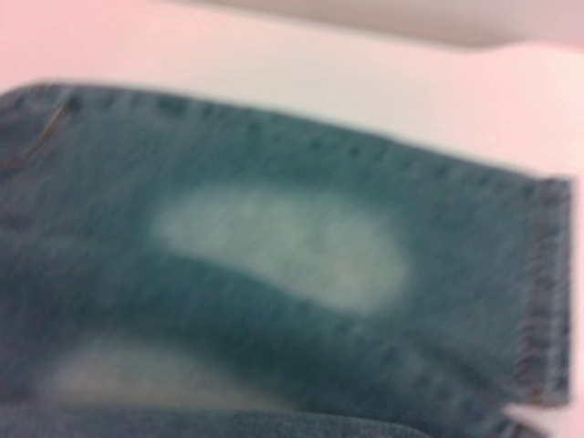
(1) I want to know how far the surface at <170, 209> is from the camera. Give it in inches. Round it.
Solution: 15 in.
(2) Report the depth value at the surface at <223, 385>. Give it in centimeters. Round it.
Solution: 31 cm.
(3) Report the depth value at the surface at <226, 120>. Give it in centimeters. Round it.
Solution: 43 cm.
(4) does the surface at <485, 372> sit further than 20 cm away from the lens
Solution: Yes.
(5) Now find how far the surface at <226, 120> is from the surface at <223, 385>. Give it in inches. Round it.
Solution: 8 in.
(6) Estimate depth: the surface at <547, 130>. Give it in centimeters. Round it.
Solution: 41 cm.
